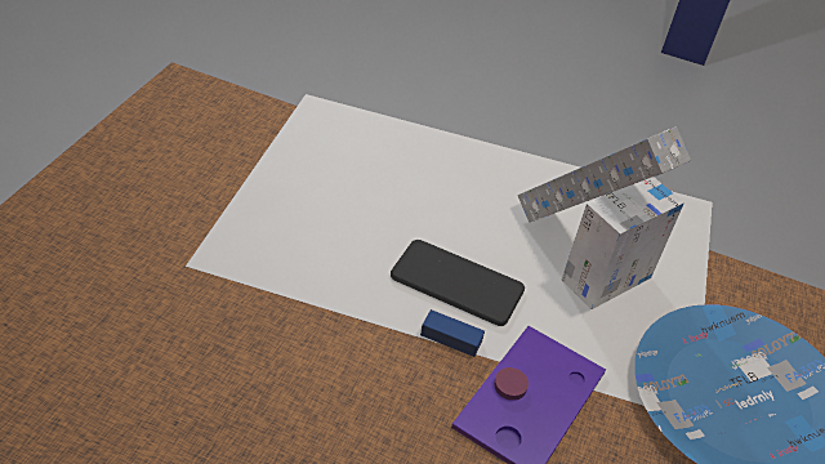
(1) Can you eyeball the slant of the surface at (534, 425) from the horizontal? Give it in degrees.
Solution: 0
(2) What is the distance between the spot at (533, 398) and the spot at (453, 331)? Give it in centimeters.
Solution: 11
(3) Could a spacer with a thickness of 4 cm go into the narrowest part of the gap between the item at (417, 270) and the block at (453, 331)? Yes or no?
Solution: No
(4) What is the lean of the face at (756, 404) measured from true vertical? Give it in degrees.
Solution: 90
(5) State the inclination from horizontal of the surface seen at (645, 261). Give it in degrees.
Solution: 90
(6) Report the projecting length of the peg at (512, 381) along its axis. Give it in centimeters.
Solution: 1
